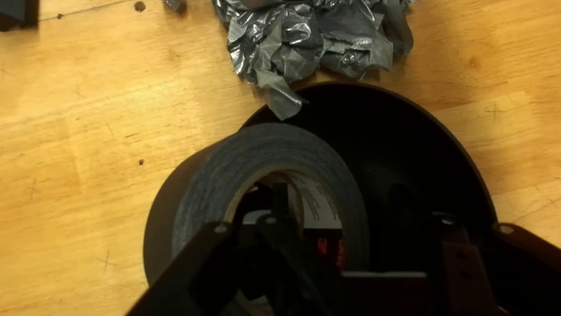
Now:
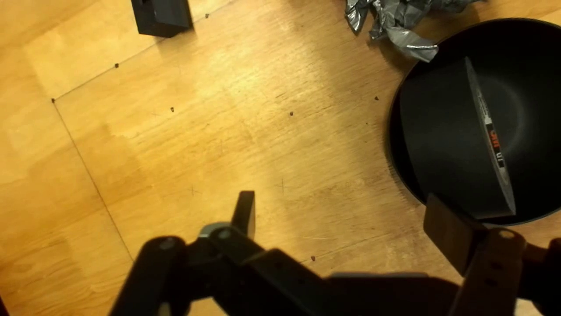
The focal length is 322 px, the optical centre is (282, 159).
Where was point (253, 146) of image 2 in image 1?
[79, 197]
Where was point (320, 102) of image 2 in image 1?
[182, 154]
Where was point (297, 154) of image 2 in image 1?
[137, 218]
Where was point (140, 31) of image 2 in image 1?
out of view
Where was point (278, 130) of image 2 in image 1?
[118, 180]
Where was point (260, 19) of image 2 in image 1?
[128, 36]
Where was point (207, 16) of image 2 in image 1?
[59, 16]
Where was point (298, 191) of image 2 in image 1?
[127, 272]
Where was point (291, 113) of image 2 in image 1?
[140, 161]
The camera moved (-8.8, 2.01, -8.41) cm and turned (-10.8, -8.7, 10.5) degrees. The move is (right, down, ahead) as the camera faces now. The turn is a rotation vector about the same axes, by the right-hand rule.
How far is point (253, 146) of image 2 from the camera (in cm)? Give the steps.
Match in image 1: (79, 197)
Lens distortion: small
Corrected for the turn = (79, 197) rotated by (10.8, 8.7, -10.5) degrees = (148, 165)
Disparity in x = 148 − 253 = -105 px
Pixels from centre = 148 − 282 = -134 px
Depth = (focal length × move right − pixels from centre × move ahead) ÷ disparity = (322 × (-8.8) − (-134) × (-8.41)) ÷ (-105) = (-2833.6 − 1126.94) ÷ (-105) = -3960.54 ÷ (-105) = 37.7 cm
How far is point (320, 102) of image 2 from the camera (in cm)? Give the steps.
Match in image 1: (182, 154)
Lens distortion: small
Corrected for the turn = (182, 154) rotated by (10.8, 8.7, -10.5) degrees = (228, 108)
Disparity in x = 228 − 320 = -92 px
Pixels from centre = 228 − 282 = -54 px
Depth = (focal length × move right − pixels from centre × move ahead) ÷ disparity = (322 × (-8.8) − (-54) × (-8.41)) ÷ (-92) = (-2833.6 − 454.14) ÷ (-92) = -3287.74 ÷ (-92) = 35.7 cm
